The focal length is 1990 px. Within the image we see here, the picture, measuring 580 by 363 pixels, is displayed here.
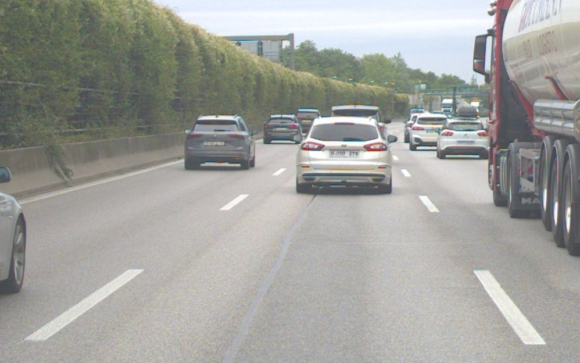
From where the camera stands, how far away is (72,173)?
39811mm

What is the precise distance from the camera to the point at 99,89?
154 ft

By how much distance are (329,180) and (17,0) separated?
6517mm

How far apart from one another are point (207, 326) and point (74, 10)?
29.0 meters

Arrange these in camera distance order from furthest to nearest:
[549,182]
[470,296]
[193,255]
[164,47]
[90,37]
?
[164,47] → [90,37] → [549,182] → [193,255] → [470,296]

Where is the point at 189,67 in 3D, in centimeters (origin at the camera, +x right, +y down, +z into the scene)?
(-335, -379, 6654)

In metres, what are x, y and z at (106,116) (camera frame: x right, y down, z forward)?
(-4.62, -1.64, 50.33)

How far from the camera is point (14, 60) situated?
36.7 metres

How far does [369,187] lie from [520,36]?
21.5 ft

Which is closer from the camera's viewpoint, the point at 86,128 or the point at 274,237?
the point at 274,237

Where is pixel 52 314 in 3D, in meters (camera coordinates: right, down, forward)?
(-1.79, 0.99, 15.14)

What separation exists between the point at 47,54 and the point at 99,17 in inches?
299

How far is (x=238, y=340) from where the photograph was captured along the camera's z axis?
1349 centimetres

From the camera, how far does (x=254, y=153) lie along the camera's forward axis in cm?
5175

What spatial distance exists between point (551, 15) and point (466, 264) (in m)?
6.18

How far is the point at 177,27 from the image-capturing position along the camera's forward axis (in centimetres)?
6355

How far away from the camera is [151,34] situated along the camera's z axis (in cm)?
5859

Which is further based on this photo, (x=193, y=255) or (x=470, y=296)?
(x=193, y=255)

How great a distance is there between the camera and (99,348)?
42.2 ft

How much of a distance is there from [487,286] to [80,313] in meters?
4.19

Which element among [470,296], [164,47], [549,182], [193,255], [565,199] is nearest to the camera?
[470,296]

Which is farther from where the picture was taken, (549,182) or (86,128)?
(86,128)

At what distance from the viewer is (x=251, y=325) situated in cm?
1439
